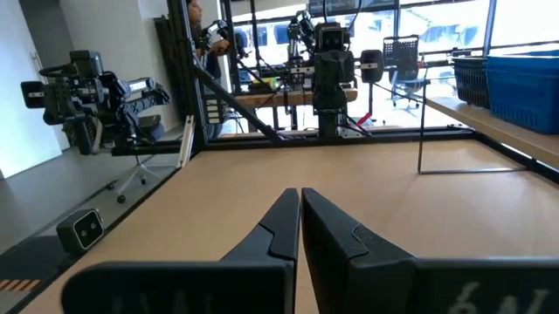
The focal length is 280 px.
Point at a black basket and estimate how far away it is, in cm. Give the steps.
Pixel: (470, 65)
Edge pixels: (469, 56), (473, 104)
Size in pixels = √((473 - 469)² + (104 - 56)²) = 48 px
Actual size ≈ 6.8 cm
Depth = focal length · actual size / size in pixels = 280 · 6.8 / 48 = 39.7 cm
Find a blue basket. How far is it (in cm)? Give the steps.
Pixel: (522, 75)
Edge pixels: (523, 55), (523, 126)
Size in pixels = 126 - 55 = 71 px
Actual size ≈ 7.3 cm
Depth = focal length · actual size / size in pixels = 280 · 7.3 / 71 = 28.8 cm
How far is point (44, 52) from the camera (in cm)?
303.8
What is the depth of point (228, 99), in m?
0.746
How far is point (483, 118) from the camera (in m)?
0.346
